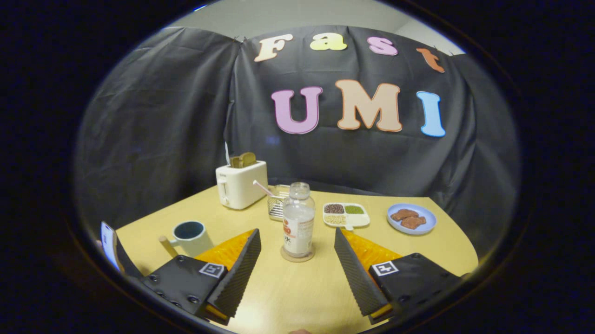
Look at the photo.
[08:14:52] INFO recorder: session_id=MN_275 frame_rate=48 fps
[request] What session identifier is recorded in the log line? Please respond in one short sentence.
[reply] The recorded session identifier is MN_275.
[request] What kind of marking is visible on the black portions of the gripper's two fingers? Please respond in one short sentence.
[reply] Each finger bears a square black-and-white marker.
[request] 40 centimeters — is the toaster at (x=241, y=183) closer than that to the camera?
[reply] No
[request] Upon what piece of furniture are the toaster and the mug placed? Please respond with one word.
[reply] Table
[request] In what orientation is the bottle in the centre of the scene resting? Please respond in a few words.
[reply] Standing upright
